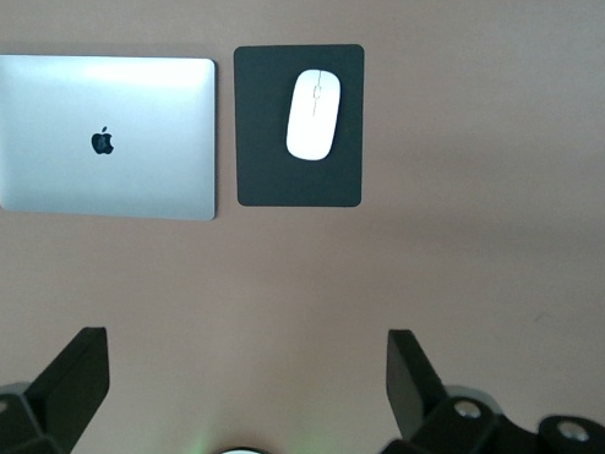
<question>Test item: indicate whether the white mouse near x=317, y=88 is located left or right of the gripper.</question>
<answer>Pretty sure it's right.</answer>
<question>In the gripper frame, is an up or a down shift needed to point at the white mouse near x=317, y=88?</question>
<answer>Move the gripper up.</answer>
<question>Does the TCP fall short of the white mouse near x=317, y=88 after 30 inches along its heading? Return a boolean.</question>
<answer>False</answer>
